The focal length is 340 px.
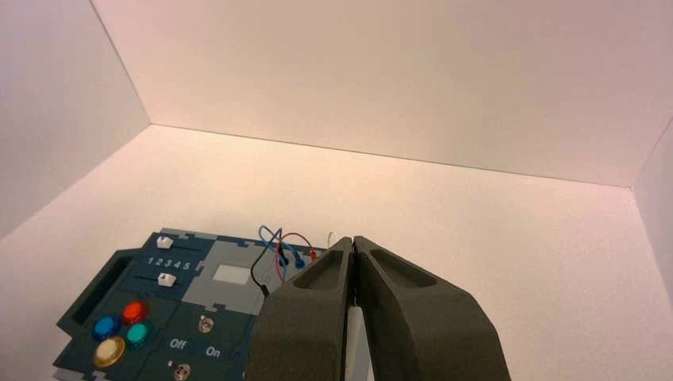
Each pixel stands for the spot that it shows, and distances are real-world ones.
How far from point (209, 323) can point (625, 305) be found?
544 mm

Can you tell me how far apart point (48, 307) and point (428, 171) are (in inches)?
27.69

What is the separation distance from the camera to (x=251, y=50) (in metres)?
0.677

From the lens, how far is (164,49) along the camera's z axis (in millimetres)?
752

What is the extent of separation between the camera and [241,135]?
0.849 metres

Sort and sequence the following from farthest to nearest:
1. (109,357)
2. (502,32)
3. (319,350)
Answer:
1. (502,32)
2. (109,357)
3. (319,350)

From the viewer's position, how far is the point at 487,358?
2.72 inches

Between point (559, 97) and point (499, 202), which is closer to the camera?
point (559, 97)

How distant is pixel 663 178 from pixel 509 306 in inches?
12.76

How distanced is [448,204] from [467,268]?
138 mm

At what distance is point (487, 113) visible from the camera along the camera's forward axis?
599mm

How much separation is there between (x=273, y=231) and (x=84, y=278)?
0.330 m

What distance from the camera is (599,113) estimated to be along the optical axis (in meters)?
0.536

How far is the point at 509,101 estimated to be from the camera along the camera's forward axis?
57.1 cm

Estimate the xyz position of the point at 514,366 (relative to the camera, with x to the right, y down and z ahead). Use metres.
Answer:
(0.221, 0.218, 0.410)

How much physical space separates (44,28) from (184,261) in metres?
0.592

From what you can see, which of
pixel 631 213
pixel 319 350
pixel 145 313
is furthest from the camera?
pixel 631 213

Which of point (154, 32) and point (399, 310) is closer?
point (399, 310)

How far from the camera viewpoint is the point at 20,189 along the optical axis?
26.64 inches

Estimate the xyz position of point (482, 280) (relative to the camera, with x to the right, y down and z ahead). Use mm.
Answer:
(219, 136, 497)

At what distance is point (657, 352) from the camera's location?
1.334 feet

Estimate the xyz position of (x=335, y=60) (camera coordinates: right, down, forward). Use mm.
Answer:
(1, -239, 630)

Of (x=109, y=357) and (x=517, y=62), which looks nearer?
(x=109, y=357)
